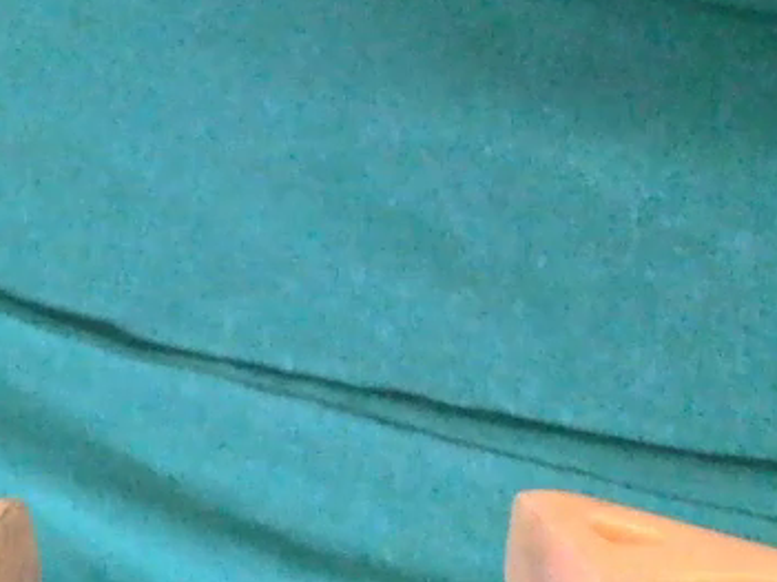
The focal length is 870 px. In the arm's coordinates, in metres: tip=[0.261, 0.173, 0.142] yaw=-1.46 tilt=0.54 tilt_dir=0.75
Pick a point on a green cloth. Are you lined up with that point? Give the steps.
Green cloth: pixel (80, 116)
Going straight down, the gripper lands at: (441, 339)
Offset right in the picture ≈ -0.100 m
Offset up in the picture ≈ 0.060 m
Picture right, in the arm's axes = (cos(yaw), sin(yaw)) = (cos(-1.46), sin(-1.46)) = (0.111, -0.994)
Picture up, in the arm's axes = (-sin(yaw), cos(yaw)) = (0.994, 0.111)
Move = offset right × picture right + offset up × picture up = -0.100 × (0.111, -0.994) + 0.060 × (0.994, 0.111) = (0.049, 0.106) m
Goal = tip + move = (0.261, 0.173) + (0.049, 0.106) = (0.310, 0.279) m
Distance to move = √(0.049² + 0.106²) = 0.117 m
Lined up (within 0.02 m)? 0.117 ≥ 0.02, so no
